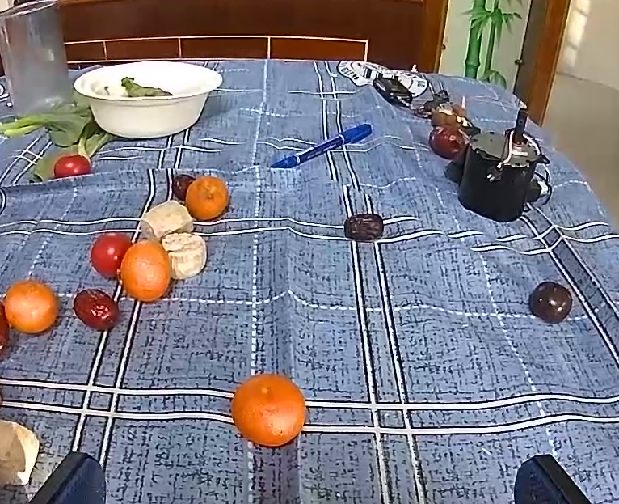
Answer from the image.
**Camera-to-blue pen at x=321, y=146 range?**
roughly 0.454 m

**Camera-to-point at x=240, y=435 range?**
roughly 0.218 m

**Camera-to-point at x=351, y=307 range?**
roughly 0.294 m

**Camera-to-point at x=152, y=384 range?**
roughly 0.240 m

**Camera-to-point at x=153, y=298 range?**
roughly 0.285 m

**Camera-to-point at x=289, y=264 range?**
roughly 0.314 m

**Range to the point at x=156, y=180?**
roughly 0.394 m

